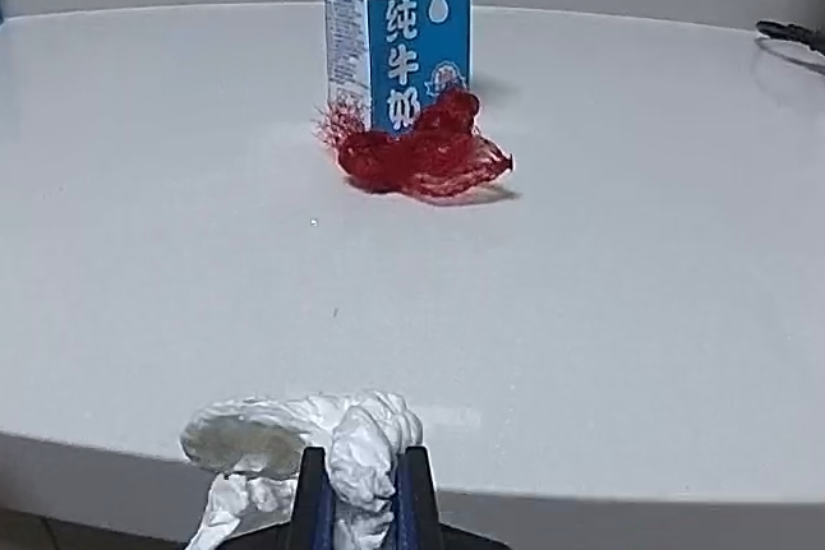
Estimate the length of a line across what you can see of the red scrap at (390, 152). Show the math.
Physical span ≈ 6.7 cm
Edges: (338, 161), (484, 137)
Span in pixels = √((484 − 338)² + (161 − 137)²) = 148 px
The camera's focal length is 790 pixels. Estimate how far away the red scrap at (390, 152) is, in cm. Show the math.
Depth = focal length × physical span / span in pixels = 790 × 6.7 / 148 = 35.8 cm
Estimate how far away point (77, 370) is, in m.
0.241
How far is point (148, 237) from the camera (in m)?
0.314
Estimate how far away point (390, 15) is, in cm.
36.4
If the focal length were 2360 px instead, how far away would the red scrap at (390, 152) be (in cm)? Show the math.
Depth = focal length × physical span / span in pixels = 2360 × 6.7 / 148 = 106.8 cm
